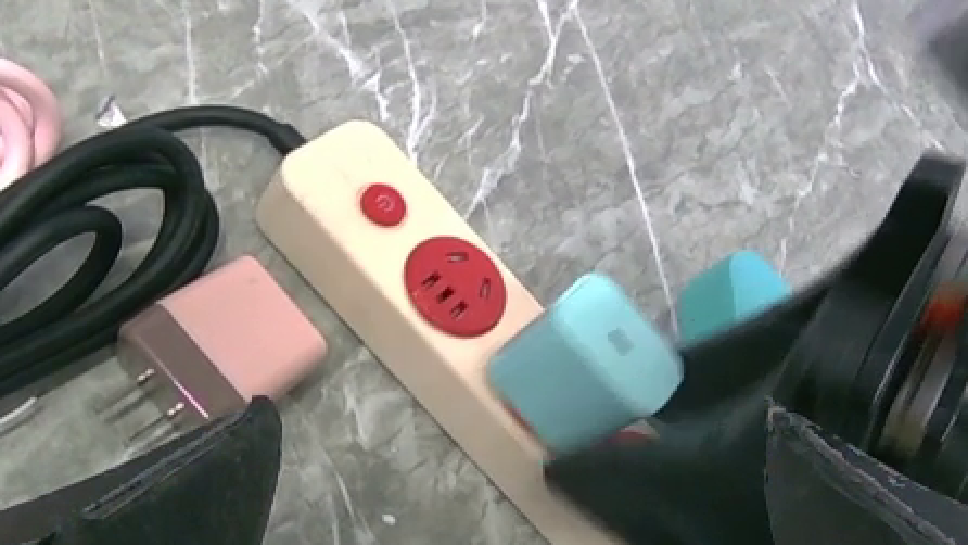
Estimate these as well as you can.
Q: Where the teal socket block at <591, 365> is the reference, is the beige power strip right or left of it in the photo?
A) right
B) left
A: B) left
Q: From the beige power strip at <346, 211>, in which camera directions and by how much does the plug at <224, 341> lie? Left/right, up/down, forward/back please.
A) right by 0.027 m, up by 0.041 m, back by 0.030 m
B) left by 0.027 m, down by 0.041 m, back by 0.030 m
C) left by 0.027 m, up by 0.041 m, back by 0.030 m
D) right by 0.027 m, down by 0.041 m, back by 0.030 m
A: B) left by 0.027 m, down by 0.041 m, back by 0.030 m
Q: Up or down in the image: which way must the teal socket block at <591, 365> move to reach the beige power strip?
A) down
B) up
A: B) up
